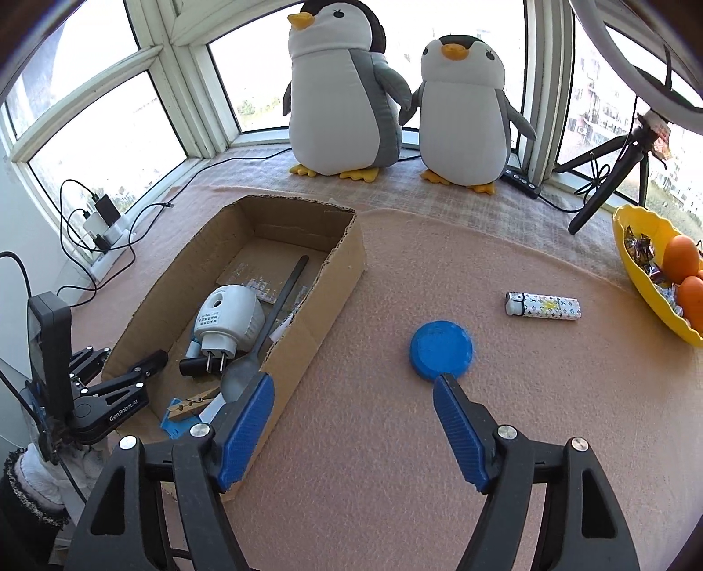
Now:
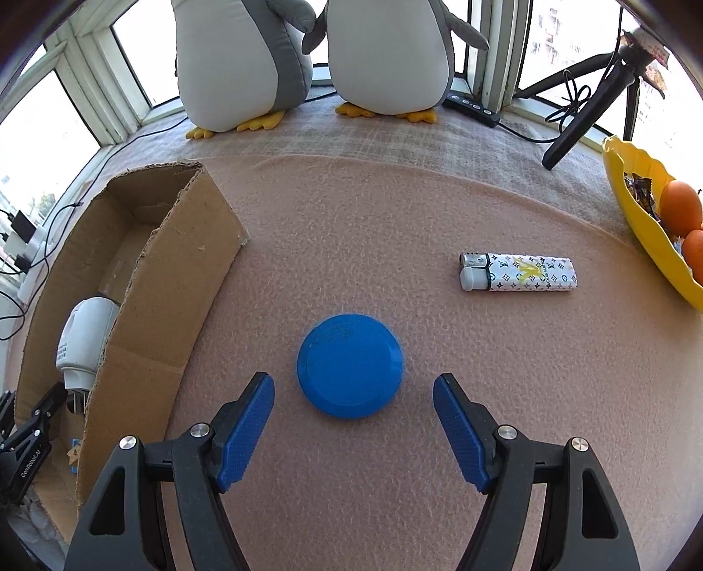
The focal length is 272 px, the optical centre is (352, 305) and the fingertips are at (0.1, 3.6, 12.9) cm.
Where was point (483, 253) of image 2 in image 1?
[521, 293]
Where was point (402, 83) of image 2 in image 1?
[472, 160]
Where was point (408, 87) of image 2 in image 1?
[476, 164]
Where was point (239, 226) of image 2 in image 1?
[365, 257]
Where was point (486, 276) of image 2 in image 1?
[521, 306]
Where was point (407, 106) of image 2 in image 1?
[475, 180]
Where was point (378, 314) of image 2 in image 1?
[458, 324]
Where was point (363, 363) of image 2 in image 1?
[451, 349]
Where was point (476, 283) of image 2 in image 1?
[515, 310]
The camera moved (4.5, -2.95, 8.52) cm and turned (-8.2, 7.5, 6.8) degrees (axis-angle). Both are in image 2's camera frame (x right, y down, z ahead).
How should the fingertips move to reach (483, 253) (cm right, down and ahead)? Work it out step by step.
In image 1: (521, 293)
Lens distortion: too large to triangulate
Depth ≈ 14.2 cm
Right of the camera ≈ 7.6 cm
Down from the camera ≈ -3.0 cm
From the fingertips = (right, down, depth) − fingertips = (7.6, -3.0, 14.2) − (0.1, 3.6, 12.9) = (7.5, -6.6, 1.3) cm
Between the fingers? no
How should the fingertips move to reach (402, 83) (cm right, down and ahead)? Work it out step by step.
In image 1: (472, 160)
Lens distortion: too large to triangulate
Depth ≈ 18.4 cm
Right of the camera ≈ 4.5 cm
Down from the camera ≈ -20.3 cm
From the fingertips = (right, down, depth) − fingertips = (4.5, -20.3, 18.4) − (0.1, 3.6, 12.9) = (4.4, -23.9, 5.5) cm
Between the fingers? no
